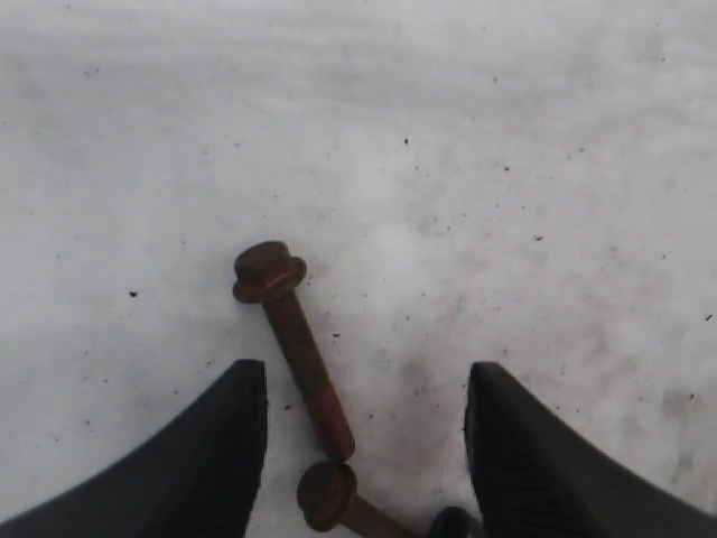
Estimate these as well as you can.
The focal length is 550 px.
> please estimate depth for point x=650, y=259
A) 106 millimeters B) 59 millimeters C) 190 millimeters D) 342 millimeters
C)
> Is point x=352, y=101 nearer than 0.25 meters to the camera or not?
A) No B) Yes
B)
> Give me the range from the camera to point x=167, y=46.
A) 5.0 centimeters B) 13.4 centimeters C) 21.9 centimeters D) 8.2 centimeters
B)
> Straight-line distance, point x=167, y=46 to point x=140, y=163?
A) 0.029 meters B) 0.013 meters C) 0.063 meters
A)
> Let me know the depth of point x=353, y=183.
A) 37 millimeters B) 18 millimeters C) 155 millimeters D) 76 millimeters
C)
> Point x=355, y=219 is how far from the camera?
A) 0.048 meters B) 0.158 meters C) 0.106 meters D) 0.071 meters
B)
